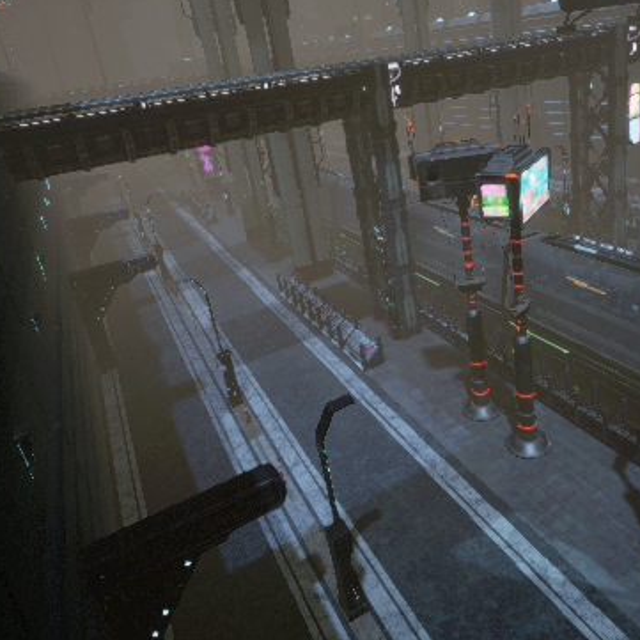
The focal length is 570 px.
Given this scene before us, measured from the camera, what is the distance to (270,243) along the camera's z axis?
42173mm

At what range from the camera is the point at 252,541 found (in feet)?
57.4

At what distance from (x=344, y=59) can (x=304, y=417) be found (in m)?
66.1

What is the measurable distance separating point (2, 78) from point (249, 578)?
32.0m

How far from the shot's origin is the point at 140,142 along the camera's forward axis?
18.7 m

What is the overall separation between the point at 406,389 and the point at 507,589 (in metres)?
9.14

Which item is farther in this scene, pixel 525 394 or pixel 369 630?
pixel 525 394

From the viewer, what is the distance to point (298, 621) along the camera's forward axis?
49.1 ft

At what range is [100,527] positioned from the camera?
14.4m

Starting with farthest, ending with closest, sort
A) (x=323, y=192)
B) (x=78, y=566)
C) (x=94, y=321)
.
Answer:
(x=323, y=192)
(x=94, y=321)
(x=78, y=566)

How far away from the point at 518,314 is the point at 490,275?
35.2 feet

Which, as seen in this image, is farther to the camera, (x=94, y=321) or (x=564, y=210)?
(x=564, y=210)

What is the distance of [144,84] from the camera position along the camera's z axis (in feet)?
219

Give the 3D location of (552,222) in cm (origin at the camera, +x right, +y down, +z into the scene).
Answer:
(1559, -654, 3569)

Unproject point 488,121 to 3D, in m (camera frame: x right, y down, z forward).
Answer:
(17.43, -20.59, 54.76)

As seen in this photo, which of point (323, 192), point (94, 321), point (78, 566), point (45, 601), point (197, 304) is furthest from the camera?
point (323, 192)

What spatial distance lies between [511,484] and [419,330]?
10003 millimetres

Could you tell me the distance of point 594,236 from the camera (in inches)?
1171

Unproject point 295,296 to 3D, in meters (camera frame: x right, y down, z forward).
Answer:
(-1.16, -1.40, 31.07)

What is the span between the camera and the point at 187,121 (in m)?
18.8

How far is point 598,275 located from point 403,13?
30524mm

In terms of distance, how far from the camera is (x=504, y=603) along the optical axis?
13.9m
